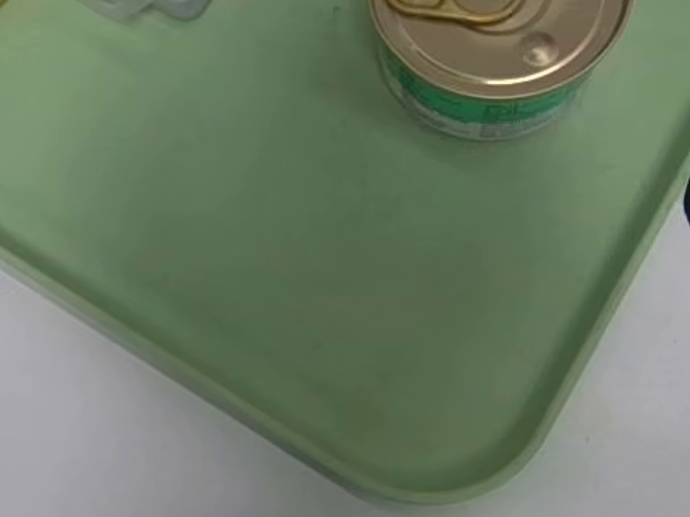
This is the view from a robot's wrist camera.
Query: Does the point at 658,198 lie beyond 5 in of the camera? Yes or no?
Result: yes
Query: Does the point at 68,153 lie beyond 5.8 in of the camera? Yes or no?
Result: yes
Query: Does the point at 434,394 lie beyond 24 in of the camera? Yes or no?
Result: no
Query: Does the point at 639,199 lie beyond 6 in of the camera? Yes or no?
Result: yes
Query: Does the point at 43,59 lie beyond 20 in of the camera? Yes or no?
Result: no
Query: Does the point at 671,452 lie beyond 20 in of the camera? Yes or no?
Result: no
